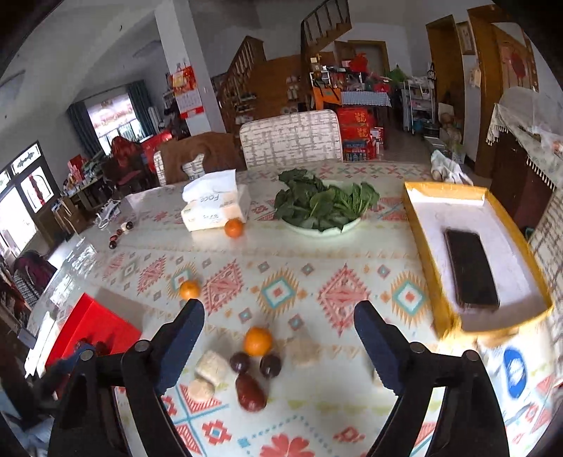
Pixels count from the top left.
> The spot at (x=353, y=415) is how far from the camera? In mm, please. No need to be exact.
158 millimeters
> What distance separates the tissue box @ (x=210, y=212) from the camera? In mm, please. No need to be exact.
428 millimeters
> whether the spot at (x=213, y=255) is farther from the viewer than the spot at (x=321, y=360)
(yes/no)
yes
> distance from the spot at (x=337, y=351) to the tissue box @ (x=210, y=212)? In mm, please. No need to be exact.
348 millimeters
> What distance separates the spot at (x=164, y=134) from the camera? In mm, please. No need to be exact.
2338 millimeters
